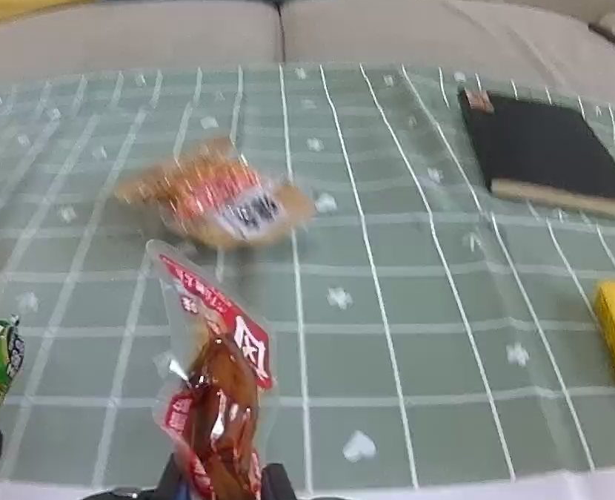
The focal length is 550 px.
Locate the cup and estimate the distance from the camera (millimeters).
I don't see any cup in this image.
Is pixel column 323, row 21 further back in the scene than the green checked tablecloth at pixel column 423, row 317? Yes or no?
Yes
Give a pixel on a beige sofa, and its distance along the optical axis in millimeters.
column 385, row 27, 766 millimeters
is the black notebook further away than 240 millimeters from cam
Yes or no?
Yes
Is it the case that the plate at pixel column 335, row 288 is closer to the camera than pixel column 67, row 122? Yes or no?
I can't spot any plate.
